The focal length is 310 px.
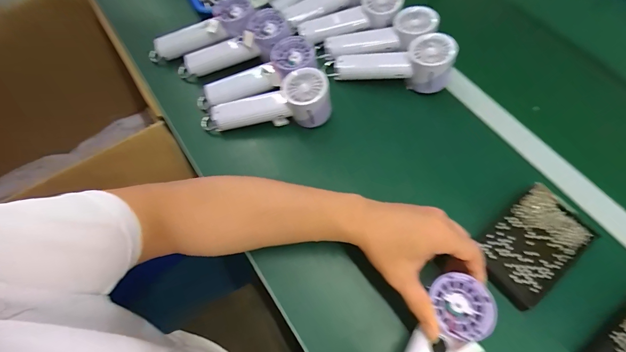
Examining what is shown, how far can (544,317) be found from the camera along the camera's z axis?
346mm

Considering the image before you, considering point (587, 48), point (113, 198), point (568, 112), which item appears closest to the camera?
point (113, 198)

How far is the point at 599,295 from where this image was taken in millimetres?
349

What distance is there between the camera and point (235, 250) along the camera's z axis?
0.371 m

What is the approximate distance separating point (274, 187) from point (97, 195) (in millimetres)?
183

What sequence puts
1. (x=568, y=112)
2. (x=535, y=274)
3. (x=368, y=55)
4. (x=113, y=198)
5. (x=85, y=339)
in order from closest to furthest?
1. (x=85, y=339)
2. (x=113, y=198)
3. (x=535, y=274)
4. (x=368, y=55)
5. (x=568, y=112)

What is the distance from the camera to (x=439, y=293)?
32.4cm

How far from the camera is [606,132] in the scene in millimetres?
1000

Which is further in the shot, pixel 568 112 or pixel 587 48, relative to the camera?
pixel 568 112

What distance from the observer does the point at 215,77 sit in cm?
48.7

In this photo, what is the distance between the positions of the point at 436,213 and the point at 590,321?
217 millimetres

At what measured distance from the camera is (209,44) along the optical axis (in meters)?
0.503

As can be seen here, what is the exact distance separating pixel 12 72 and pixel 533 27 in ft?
4.740

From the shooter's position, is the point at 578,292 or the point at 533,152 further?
the point at 533,152

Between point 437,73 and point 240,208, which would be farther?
point 437,73

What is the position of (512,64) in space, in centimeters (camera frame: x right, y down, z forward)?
(66.9, -37.2, 102.6)

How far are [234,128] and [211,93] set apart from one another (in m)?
0.076

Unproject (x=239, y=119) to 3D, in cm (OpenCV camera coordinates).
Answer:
(-10.8, -8.4, 45.1)

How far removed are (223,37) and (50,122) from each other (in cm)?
71.3

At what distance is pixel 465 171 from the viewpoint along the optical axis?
1.609 feet

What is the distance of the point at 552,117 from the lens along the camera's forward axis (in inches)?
42.07

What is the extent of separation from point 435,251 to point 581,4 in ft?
3.342

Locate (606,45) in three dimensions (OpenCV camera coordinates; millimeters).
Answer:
(865, -385, 904)
